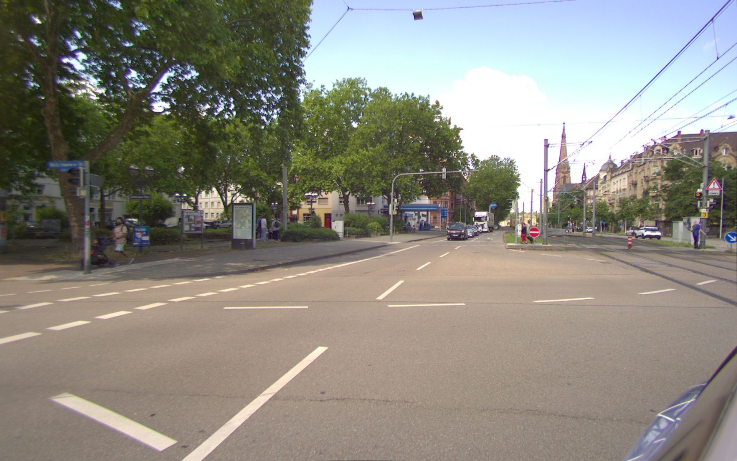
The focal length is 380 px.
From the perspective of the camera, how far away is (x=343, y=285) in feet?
30.8

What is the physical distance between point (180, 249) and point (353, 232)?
1902 centimetres

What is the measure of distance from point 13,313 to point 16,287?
4.33 metres

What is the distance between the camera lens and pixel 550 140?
27.8 meters

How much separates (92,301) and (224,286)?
273cm

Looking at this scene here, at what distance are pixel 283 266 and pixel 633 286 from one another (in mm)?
11056

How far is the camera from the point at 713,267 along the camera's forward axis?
13.6 metres

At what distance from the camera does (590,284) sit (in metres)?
9.56

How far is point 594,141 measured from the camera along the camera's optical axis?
2635 centimetres

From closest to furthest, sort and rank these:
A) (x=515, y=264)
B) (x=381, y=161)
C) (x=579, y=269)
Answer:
(x=579, y=269), (x=515, y=264), (x=381, y=161)

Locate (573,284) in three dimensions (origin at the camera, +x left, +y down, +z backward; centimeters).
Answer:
(-528, 142, -958)

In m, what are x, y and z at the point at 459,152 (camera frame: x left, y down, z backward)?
(-13.65, -10.05, -54.28)

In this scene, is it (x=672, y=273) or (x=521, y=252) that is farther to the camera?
(x=521, y=252)

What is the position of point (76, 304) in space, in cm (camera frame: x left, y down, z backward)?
(525, 138, -697)

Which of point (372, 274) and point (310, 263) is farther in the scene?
point (310, 263)

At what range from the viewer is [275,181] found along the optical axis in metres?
59.9

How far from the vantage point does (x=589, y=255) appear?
18.1 m

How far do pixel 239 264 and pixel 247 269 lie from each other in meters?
1.19

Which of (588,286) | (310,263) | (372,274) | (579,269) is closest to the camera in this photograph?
(588,286)

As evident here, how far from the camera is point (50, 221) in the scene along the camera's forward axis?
27783 millimetres

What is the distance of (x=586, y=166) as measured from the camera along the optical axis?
28.0 meters

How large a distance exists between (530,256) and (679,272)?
6.21 m

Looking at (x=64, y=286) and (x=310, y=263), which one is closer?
(x=64, y=286)
